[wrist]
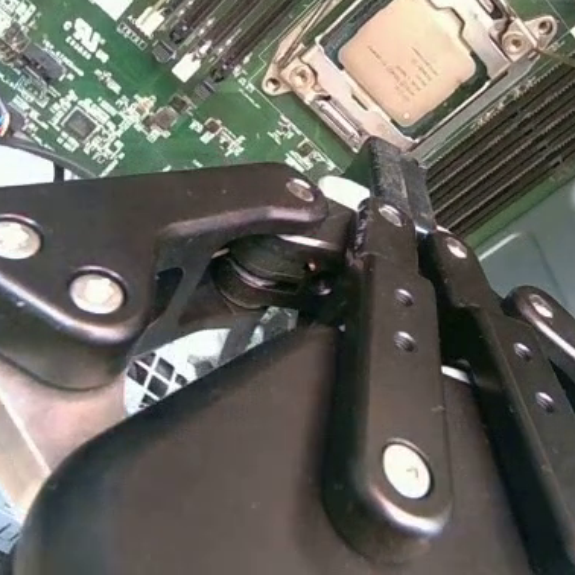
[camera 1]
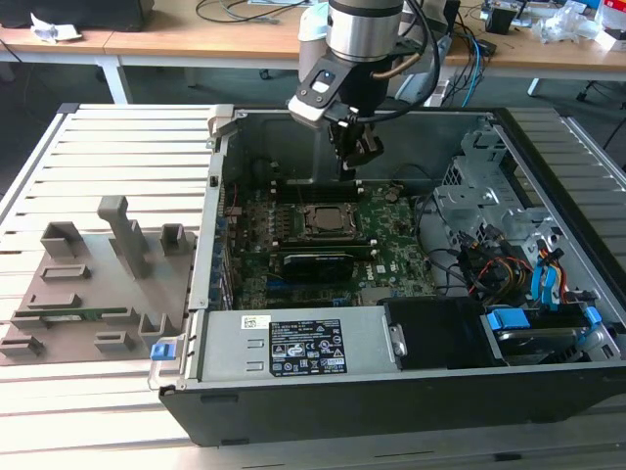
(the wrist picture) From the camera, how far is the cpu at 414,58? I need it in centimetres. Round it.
24 cm.
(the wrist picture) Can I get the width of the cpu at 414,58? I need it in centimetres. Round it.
4 cm.
